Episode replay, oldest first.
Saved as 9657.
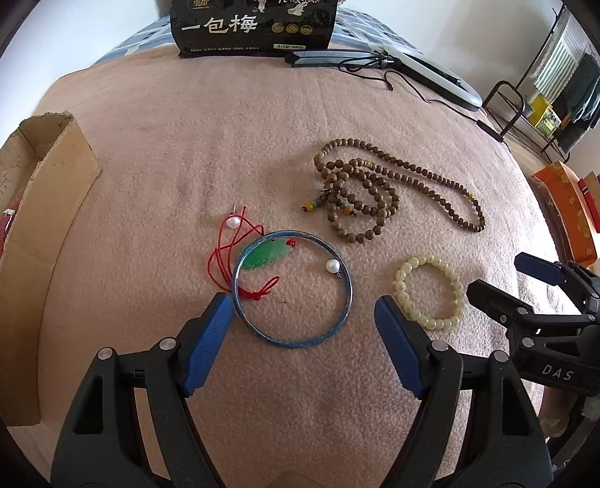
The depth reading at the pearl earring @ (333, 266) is 5.4 inches.
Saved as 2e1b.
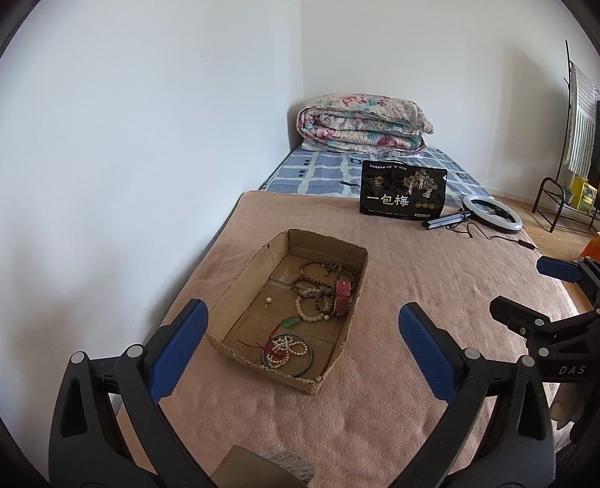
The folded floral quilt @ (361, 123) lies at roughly 41.7 inches from the camera.
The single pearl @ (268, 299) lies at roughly 14.8 inches from the camera.
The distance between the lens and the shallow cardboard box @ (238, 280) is 13.5 inches.
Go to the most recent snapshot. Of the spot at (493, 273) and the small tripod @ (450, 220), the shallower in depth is the spot at (493, 273).
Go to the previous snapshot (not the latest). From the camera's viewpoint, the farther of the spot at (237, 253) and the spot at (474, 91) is the spot at (474, 91).
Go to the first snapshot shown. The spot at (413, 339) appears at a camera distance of 2.9 inches.
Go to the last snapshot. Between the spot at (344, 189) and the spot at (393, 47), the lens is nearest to the spot at (344, 189).
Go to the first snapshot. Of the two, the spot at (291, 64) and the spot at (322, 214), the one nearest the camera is the spot at (322, 214).
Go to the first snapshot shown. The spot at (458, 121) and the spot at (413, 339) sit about 14.8 inches from each other.
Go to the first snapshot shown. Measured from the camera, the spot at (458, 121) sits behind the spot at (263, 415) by 6.9 inches.
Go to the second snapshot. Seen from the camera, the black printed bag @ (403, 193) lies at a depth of 21.7 inches.
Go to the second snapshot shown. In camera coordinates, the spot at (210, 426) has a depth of 8.4 inches.
